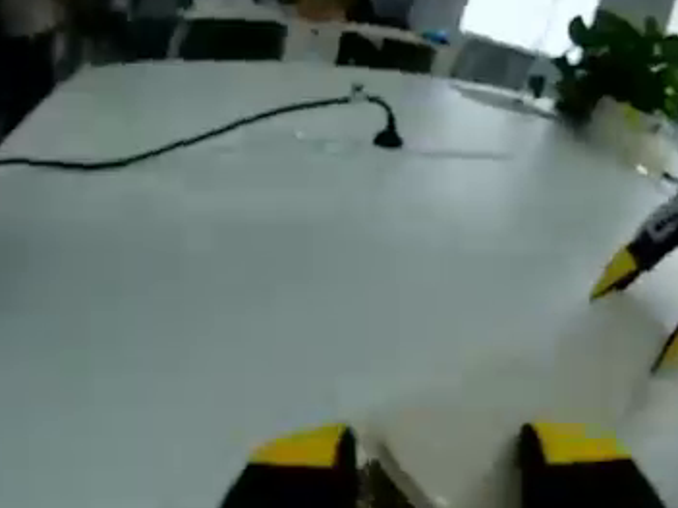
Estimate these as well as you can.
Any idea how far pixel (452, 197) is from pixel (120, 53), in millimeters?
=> 4551 millimeters.
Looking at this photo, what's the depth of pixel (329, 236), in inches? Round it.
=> 6 inches.
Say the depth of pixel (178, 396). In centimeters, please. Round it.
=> 9 centimeters.
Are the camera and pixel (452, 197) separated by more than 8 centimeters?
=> Yes.
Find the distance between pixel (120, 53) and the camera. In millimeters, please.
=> 3431 millimeters.
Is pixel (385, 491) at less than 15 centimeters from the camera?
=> Yes.
